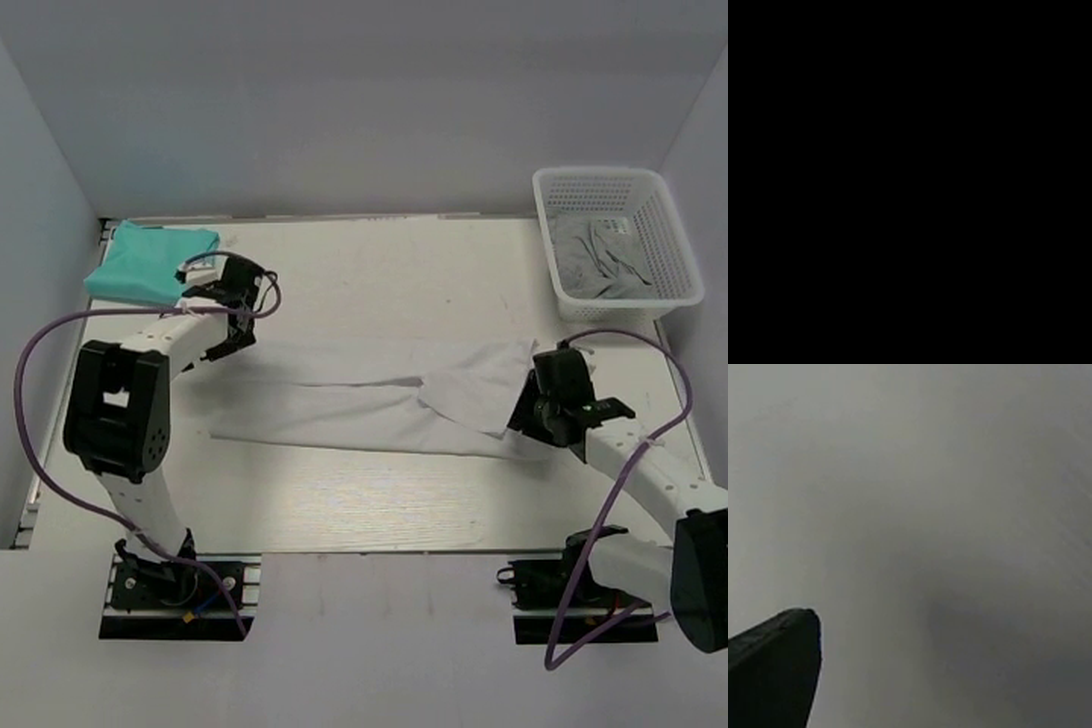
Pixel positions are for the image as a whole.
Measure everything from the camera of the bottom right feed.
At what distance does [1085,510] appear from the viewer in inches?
7.68

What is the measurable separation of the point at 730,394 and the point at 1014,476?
0.100 m

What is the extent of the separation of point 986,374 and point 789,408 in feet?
0.220

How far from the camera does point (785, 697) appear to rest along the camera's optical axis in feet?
0.454

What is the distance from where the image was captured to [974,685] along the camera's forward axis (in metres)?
0.220

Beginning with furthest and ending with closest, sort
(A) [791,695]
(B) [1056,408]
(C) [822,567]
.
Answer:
(C) [822,567] → (B) [1056,408] → (A) [791,695]

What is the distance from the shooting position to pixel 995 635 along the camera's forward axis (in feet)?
0.701

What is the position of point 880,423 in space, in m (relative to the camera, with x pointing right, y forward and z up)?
(-0.008, 0.221, 0.037)

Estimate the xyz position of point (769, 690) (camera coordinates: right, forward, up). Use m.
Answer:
(-0.024, 0.131, -0.025)

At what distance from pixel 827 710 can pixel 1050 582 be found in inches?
3.60

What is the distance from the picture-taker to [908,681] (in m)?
0.231

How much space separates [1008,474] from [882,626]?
65 millimetres

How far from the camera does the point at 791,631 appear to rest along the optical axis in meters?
0.140

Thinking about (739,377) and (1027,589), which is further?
(739,377)

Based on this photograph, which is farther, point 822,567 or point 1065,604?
point 822,567

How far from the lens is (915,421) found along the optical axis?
0.215 metres

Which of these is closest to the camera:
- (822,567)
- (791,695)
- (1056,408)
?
(791,695)

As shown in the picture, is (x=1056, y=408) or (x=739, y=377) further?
(x=739, y=377)

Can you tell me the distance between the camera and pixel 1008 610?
0.211 meters

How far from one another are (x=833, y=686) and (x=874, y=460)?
7.7 centimetres

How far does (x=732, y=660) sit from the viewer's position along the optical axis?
0.119 m

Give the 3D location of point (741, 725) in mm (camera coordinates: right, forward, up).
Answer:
(-26, 120, -28)

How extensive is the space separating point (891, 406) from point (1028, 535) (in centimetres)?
5.6
